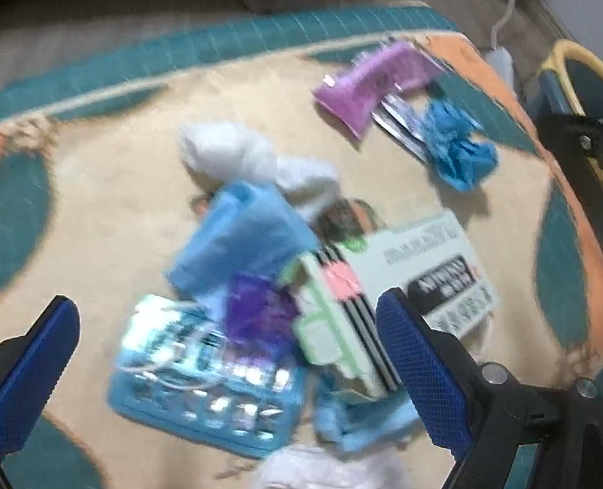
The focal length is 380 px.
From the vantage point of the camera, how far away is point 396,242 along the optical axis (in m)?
0.191

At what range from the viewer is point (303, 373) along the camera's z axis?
194mm

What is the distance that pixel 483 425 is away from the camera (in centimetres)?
6.3

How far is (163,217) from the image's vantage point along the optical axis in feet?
0.714

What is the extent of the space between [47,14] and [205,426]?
0.840m

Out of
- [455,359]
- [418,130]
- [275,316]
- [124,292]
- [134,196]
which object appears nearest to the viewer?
[455,359]

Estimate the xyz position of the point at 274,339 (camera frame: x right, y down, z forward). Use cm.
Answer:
(-1.2, 4.6, 18.2)

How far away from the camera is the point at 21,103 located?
0.213 metres

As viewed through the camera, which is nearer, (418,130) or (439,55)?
(418,130)

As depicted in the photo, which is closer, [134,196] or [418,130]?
[134,196]

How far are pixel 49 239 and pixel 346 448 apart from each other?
20.7 cm

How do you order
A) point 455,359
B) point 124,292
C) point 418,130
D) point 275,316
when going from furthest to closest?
1. point 418,130
2. point 124,292
3. point 275,316
4. point 455,359

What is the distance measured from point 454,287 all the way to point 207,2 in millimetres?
706

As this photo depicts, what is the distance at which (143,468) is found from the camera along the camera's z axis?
164 millimetres

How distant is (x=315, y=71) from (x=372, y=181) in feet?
0.323

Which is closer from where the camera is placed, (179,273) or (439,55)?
(179,273)

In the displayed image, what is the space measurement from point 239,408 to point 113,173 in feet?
0.535

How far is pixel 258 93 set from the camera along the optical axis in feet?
0.844

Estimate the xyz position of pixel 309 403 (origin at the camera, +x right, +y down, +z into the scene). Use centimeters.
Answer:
(0.7, 8.5, 19.2)

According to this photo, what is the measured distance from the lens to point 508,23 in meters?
0.791

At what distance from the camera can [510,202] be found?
0.257 meters

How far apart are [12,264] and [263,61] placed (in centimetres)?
23.2

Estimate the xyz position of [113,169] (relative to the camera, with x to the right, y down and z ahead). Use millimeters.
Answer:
(-121, -47, 220)
